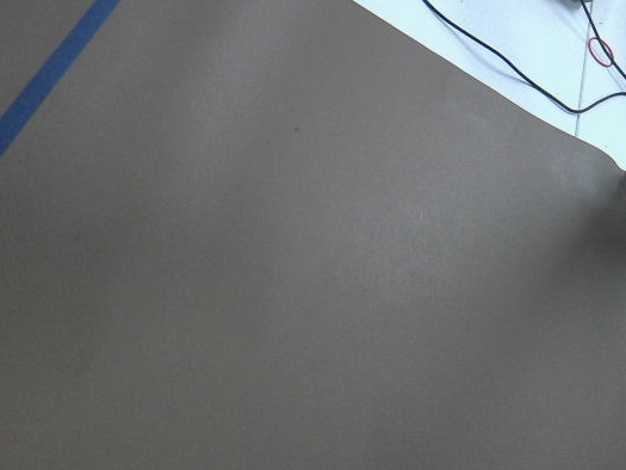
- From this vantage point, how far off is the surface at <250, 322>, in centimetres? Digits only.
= 26.8
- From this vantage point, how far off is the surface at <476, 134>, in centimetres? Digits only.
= 37.3
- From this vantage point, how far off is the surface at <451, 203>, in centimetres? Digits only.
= 34.3
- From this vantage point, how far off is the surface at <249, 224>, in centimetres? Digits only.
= 28.6
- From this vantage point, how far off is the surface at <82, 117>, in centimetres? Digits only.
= 27.2
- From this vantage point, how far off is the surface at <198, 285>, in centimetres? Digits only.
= 26.4
